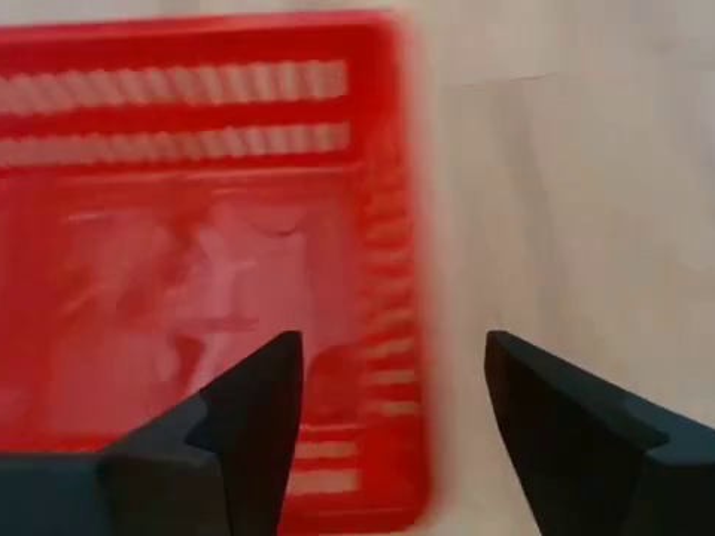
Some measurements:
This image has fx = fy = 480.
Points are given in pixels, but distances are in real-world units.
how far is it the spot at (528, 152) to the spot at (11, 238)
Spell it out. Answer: Eighteen centimetres.
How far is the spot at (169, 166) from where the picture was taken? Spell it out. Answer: Sixteen centimetres.
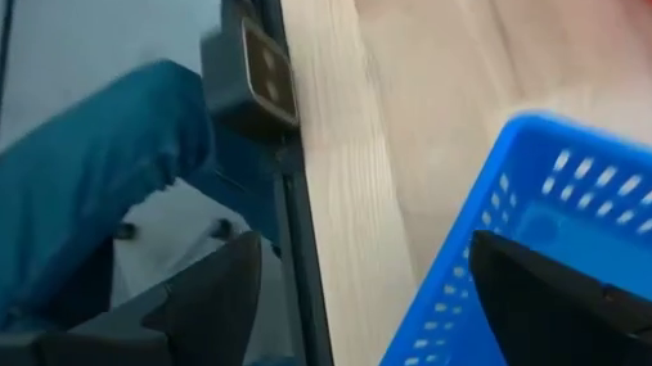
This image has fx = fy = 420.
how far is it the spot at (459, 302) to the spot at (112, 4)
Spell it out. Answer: One hundred thirty-five centimetres.
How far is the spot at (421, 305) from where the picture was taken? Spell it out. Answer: Fourteen centimetres.
